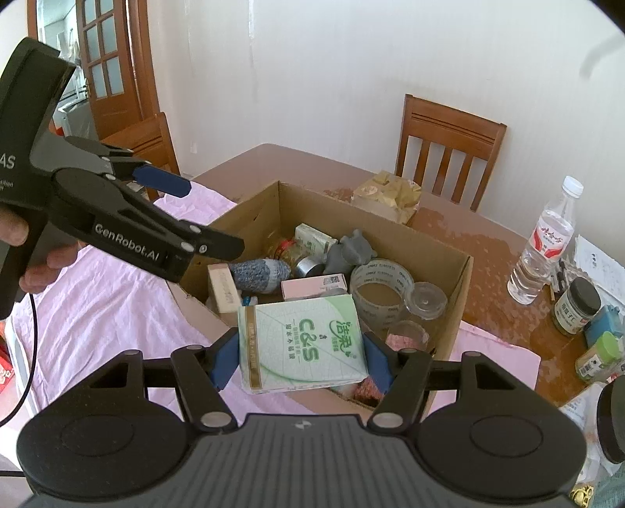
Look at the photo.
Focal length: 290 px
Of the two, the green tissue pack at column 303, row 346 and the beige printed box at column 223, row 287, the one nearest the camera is the green tissue pack.
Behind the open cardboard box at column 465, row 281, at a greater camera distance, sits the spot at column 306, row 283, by 3.3 inches.
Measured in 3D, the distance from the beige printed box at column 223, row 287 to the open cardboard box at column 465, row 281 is 10.3 inches.
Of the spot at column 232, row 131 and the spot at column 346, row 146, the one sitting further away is the spot at column 232, row 131.
